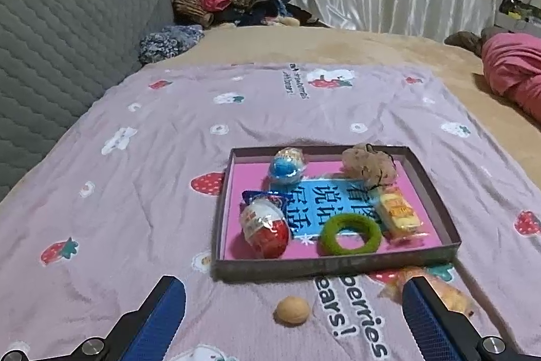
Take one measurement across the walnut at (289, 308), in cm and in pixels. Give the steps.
Actual size ≈ 3.5 cm
Opposite edges: (278, 303), (308, 318)
Size in the image = √((308 - 278)² + (318 - 303)²) = 34 px
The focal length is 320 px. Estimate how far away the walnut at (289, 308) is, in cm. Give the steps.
Depth = focal length × actual size / size in the image = 320 × 3.5 / 34 = 32.9 cm
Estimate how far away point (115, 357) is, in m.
0.07
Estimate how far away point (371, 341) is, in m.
0.29
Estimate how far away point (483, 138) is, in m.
0.62
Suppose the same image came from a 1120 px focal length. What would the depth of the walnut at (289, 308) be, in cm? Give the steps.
Depth = focal length × actual size / size in the image = 1120 × 3.5 / 34 = 115.3 cm
